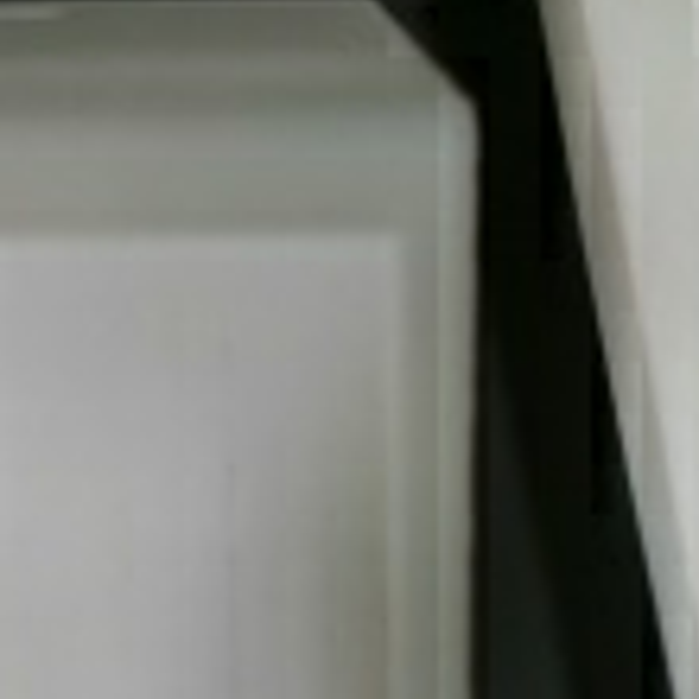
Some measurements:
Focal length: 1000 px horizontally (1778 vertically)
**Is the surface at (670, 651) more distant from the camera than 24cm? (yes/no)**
No

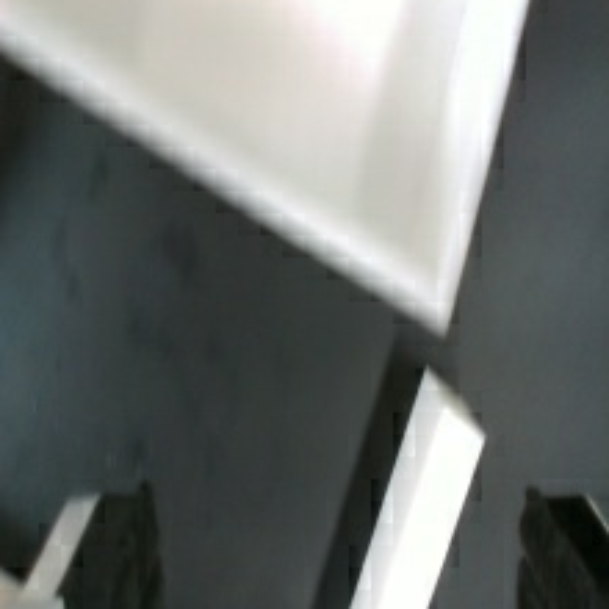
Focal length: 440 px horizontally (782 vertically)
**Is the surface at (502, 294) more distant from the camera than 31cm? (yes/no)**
No

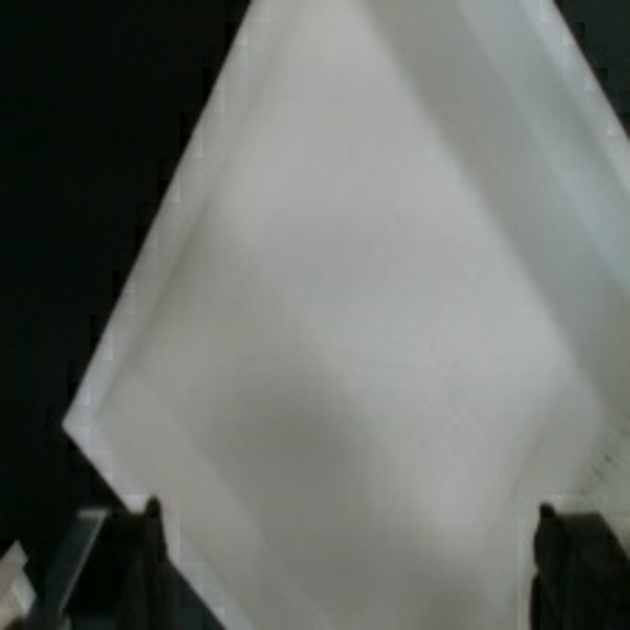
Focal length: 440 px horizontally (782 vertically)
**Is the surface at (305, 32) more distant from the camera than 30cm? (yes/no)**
No

